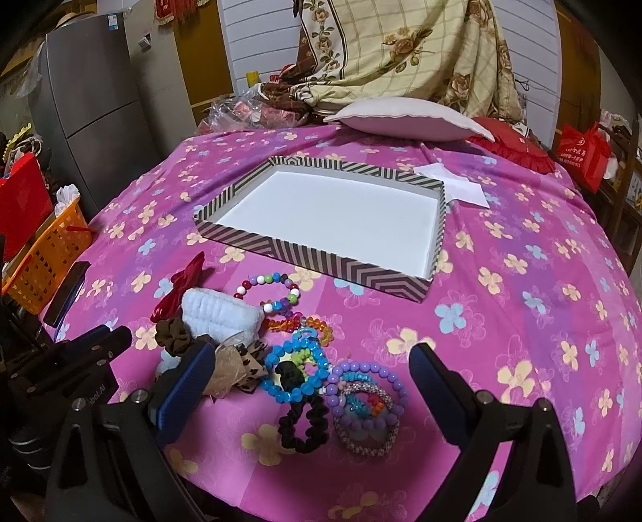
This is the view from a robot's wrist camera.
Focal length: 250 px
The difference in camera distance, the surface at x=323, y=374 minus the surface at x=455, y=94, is -46.1 centimeters.
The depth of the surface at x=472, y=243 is 28.6 centimeters.
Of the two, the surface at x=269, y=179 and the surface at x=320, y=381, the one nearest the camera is the surface at x=320, y=381.
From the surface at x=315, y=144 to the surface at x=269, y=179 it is 21.5 centimeters.
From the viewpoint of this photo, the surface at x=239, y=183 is 40.1 centimeters away.
